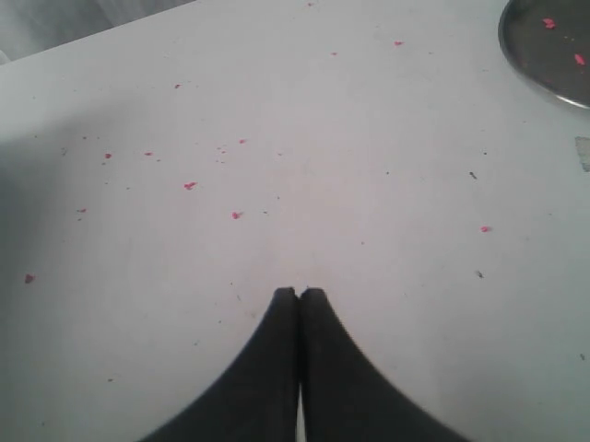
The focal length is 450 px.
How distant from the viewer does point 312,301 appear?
4.18 inches

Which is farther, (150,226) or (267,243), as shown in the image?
(150,226)

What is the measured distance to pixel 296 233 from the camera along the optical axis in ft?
1.018

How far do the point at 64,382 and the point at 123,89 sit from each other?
0.349 m

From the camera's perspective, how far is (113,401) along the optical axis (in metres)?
0.267

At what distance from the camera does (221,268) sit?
0.308 meters

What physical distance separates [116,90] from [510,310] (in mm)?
473

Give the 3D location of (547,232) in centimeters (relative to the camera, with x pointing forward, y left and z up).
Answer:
(26.1, -14.5, -1.9)

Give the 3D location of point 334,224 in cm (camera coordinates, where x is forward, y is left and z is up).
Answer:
(30.6, -2.7, -1.6)

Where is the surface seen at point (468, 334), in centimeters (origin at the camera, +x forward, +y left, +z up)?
(23.5, -9.0, -6.9)

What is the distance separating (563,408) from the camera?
0.669ft

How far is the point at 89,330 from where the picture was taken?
30.5 centimetres

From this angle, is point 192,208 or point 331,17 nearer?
point 192,208

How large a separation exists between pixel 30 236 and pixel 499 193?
0.368m

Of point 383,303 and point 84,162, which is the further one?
point 84,162

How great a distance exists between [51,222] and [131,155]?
0.090m

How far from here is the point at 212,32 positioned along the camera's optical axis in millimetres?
574

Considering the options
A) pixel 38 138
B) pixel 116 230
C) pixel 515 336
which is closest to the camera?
pixel 515 336

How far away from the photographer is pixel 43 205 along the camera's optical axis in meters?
0.414

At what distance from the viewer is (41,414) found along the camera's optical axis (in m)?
0.274

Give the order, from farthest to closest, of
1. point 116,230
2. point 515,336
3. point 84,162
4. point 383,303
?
point 84,162 > point 116,230 > point 383,303 > point 515,336

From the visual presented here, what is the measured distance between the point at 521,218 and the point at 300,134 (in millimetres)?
182

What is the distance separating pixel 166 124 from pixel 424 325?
0.318 meters
